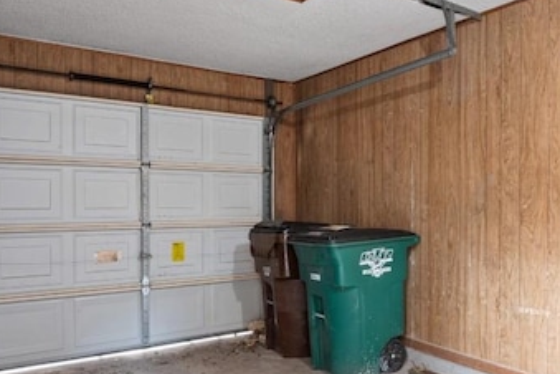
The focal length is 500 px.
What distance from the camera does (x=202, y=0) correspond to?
356cm

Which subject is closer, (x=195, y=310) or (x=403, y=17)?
(x=403, y=17)

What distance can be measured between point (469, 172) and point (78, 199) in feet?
11.0

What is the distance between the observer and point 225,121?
211 inches

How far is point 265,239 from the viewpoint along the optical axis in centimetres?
447

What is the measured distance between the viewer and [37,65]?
15.2 feet

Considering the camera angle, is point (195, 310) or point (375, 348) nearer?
point (375, 348)

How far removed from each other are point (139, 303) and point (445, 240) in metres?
2.90

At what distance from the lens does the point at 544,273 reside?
2.93m

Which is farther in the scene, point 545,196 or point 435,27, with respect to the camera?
point 435,27

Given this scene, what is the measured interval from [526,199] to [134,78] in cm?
369

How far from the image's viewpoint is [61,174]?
4.62m

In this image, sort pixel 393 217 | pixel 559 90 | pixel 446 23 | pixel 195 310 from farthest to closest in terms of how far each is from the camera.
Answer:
pixel 195 310 → pixel 393 217 → pixel 446 23 → pixel 559 90

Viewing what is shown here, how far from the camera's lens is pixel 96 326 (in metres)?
4.69

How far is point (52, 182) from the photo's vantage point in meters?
4.58

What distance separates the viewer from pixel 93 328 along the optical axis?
4.68m

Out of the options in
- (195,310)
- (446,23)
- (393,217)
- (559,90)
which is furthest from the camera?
(195,310)

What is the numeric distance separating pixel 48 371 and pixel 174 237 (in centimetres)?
150

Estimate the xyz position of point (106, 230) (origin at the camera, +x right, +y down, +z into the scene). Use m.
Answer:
(-1.52, 0.41, 4.79)

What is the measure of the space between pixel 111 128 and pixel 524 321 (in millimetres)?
3849

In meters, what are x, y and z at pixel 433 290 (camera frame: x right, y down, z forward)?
(1.24, 0.83, 3.81)

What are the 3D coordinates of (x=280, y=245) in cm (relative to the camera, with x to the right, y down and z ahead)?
(2, 50, 425)

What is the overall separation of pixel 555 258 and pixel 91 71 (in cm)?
417
